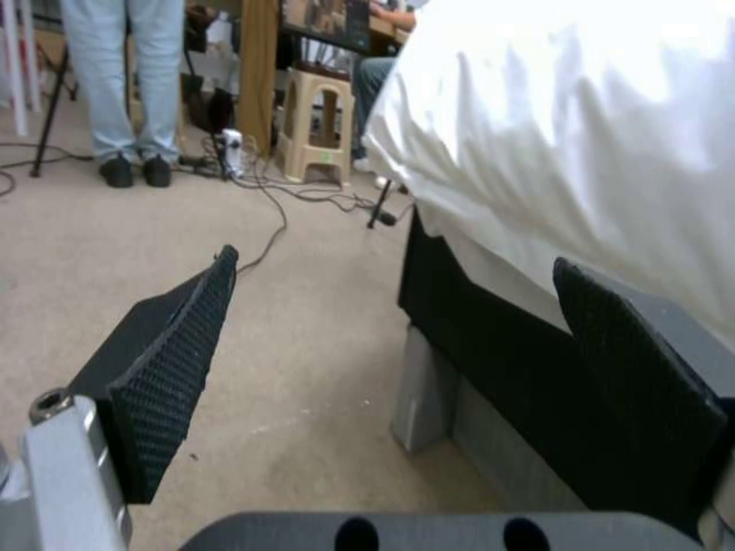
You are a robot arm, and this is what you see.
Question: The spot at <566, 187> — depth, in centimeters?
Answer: Roughly 30.5 centimeters

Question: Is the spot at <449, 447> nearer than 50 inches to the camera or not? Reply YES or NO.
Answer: YES

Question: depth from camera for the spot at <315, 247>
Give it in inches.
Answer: Roughly 52.1 inches

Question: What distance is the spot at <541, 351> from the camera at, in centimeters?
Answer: Roughly 41.9 centimeters

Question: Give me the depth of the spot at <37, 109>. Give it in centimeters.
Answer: Roughly 208.7 centimeters

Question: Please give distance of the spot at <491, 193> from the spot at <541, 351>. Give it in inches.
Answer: Roughly 6.0 inches

